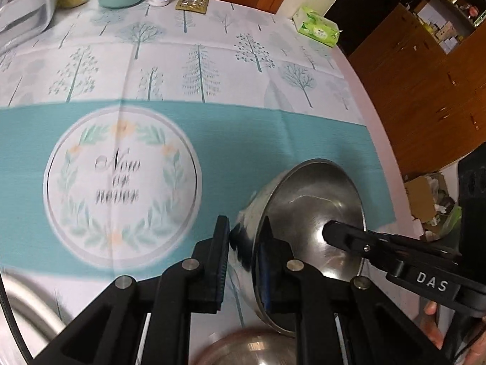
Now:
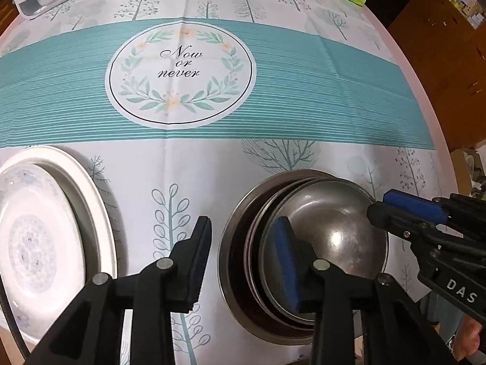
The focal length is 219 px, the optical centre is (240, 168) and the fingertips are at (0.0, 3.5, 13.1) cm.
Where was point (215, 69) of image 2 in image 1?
[156, 188]
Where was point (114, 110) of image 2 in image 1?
[60, 243]
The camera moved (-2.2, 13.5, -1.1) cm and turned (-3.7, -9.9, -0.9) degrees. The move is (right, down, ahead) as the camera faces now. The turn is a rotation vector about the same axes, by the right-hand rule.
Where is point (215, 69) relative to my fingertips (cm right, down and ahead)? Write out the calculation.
Same point in image 1: (156, 188)
Lens distortion: too large to triangulate
Depth by eye ≈ 26.4 cm
Right of the camera ≈ -3.1 cm
Down from the camera ≈ -12.8 cm
Offset = (right, down, depth) - fingertips = (-3.1, -12.8, 26.4) - (0.0, 3.5, 13.1) = (-3.1, -16.3, 13.3) cm
Between the fingers? no
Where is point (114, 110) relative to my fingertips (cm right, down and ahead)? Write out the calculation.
Same point in image 1: (60, 243)
Lens distortion: too large to triangulate
Depth by eye ≈ 21.8 cm
Right of the camera ≈ -14.5 cm
Down from the camera ≈ -6.6 cm
Offset = (right, down, depth) - fingertips = (-14.5, -6.6, 21.8) - (0.0, 3.5, 13.1) = (-14.5, -10.1, 8.7) cm
Between the fingers? no
